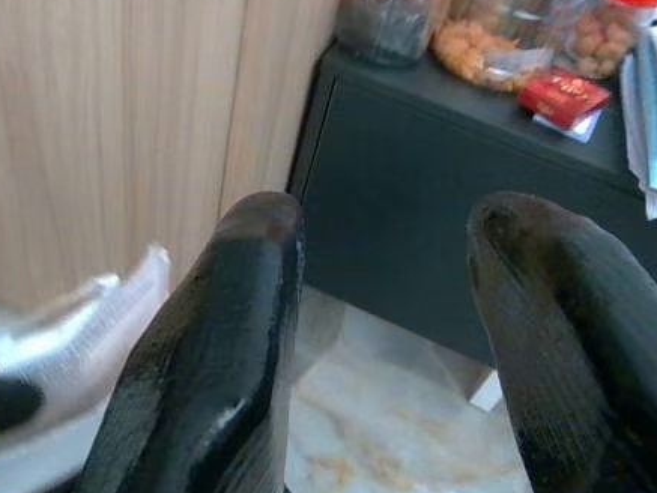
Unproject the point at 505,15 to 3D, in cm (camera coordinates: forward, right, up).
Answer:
(57.3, 16.5, 21.6)

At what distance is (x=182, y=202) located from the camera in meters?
0.462

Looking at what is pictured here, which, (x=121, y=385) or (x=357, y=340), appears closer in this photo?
(x=121, y=385)

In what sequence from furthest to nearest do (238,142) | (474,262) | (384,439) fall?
(384,439) > (238,142) > (474,262)

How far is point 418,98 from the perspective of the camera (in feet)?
1.765

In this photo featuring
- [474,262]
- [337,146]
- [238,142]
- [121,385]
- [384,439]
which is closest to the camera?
[121,385]

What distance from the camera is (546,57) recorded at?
584 millimetres

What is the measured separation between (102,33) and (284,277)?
0.355 meters

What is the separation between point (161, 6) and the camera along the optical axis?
0.344m

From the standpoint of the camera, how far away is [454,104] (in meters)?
0.544

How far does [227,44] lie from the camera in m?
0.351

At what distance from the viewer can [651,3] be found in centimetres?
61.2

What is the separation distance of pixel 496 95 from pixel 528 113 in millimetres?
34

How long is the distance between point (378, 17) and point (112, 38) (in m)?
0.247

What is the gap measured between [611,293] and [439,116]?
49.4 centimetres

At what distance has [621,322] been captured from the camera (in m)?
0.063

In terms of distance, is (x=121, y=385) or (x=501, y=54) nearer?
(x=121, y=385)

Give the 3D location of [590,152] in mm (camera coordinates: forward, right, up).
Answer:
(544, 229, 82)

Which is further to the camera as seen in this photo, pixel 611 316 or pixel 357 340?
pixel 357 340

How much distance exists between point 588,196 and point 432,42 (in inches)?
8.20

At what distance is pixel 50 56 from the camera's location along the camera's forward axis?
0.396 m

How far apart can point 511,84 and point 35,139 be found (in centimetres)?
42.3

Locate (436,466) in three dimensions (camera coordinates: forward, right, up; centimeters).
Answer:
(80.4, 14.0, -28.7)
